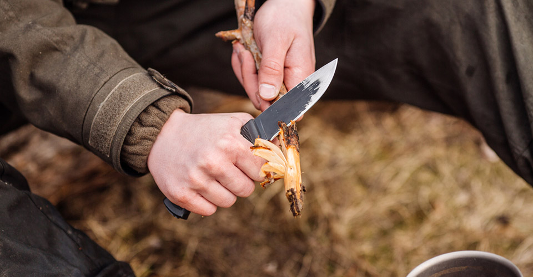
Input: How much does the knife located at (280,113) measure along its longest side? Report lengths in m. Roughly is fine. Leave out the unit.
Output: 0.20
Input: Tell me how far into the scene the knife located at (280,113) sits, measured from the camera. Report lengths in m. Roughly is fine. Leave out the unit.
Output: 0.43
